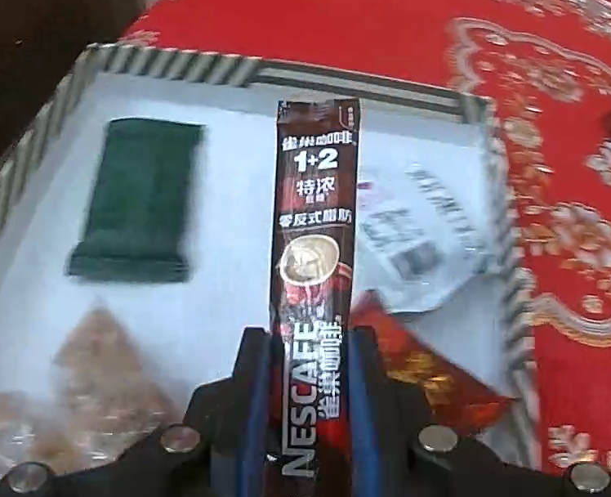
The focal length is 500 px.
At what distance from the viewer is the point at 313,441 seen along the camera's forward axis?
0.11m

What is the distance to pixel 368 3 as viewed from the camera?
36.2 cm

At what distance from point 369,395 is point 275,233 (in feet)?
0.18

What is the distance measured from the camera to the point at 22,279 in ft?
0.66

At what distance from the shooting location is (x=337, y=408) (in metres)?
0.11

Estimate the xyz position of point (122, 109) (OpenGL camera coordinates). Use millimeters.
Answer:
(-102, 76, -259)

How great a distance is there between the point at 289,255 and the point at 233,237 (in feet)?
0.32

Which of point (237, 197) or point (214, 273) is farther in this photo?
point (237, 197)

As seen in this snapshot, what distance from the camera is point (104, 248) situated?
0.667ft

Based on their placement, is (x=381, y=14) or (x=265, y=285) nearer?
(x=265, y=285)

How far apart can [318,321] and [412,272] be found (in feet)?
0.29

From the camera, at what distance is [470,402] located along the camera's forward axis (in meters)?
0.17

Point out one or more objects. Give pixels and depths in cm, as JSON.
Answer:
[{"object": "striped box", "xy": [510, 296], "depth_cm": 18.9}]

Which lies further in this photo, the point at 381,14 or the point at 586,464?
the point at 381,14

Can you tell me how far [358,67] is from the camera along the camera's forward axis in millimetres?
310

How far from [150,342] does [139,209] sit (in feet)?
0.20

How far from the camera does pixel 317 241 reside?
0.428 ft

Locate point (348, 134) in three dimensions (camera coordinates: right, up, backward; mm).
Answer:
(12, 32, -140)
